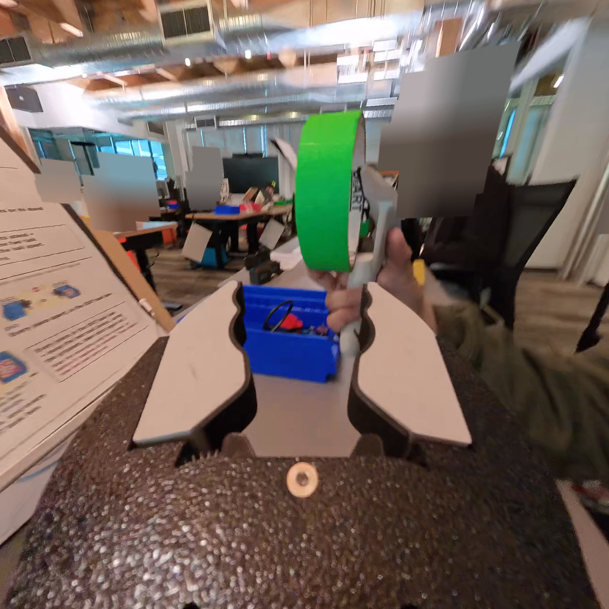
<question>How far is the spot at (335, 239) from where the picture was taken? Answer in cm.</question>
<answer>14.2 centimetres</answer>
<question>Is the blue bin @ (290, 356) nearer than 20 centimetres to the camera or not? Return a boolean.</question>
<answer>false</answer>
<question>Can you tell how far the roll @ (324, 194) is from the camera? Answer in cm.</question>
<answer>13.3 centimetres</answer>
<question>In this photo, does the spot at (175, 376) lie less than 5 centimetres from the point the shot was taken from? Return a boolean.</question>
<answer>false</answer>
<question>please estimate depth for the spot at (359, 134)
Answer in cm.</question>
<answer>14.3 centimetres</answer>
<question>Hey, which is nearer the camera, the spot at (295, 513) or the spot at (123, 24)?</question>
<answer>the spot at (295, 513)</answer>
